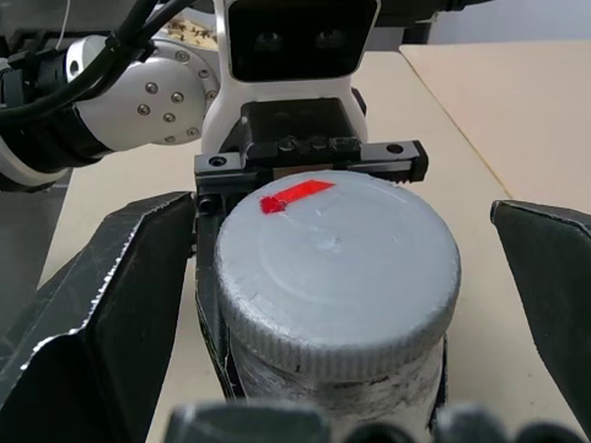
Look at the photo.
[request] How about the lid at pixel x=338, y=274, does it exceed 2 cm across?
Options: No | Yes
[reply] Yes
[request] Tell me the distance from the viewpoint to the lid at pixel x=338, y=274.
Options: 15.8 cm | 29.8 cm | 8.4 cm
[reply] 8.4 cm
